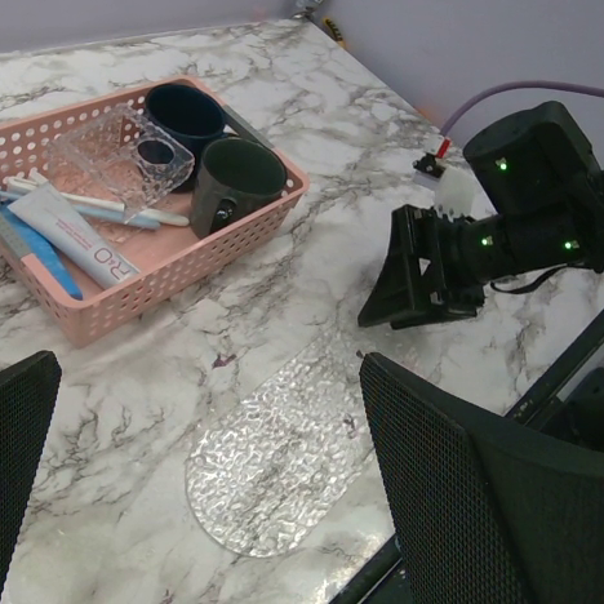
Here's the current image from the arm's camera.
Sweeping the white toothpaste tube closer to the dark green mug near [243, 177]: fingers go on which side of the white toothpaste tube, left or right, in the camera view?
left
If the white toothpaste tube were knocked straight sideways toward the closer of the photo's left and right edges, which edge would it head for, right or left?
left
